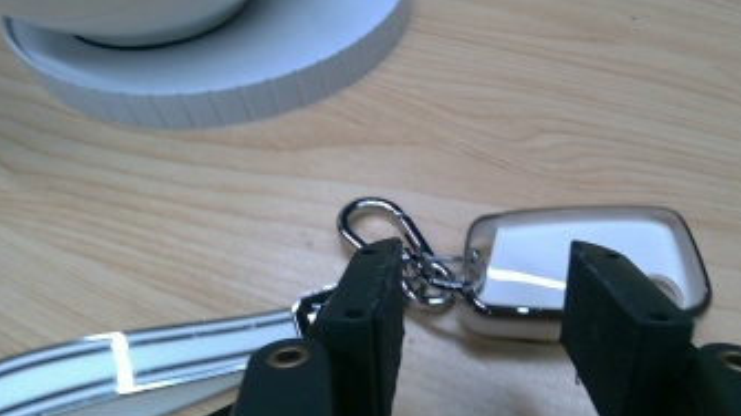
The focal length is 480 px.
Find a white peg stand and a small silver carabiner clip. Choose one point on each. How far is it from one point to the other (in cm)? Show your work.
White peg stand: at (299, 47), depth ≈ 18.1 cm
Small silver carabiner clip: at (432, 284), depth ≈ 13.6 cm
Offset in the image plane ≈ 10.2 cm
Depth offset = 18.1 - 13.6 = 4.5 cm
Straight-line distance = √(offset in the image plane² + depth offset²) = √(10.2² + 4.5²) = 11.1 cm
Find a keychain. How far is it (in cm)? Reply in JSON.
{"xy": [120, 375], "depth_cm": 10.8}
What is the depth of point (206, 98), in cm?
16.8
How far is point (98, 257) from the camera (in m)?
0.145
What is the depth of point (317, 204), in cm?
15.9
